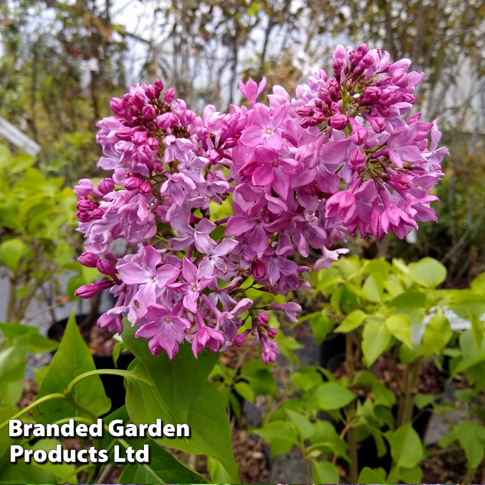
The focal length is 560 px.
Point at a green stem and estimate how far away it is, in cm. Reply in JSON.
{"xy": [97, 373], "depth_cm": 20.3}
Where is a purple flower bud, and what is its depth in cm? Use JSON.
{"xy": [93, 288], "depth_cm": 21.6}
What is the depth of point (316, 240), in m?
0.194
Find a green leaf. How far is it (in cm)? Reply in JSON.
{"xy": [196, 416], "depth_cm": 20.5}
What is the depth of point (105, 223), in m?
0.200
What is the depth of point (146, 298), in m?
0.179
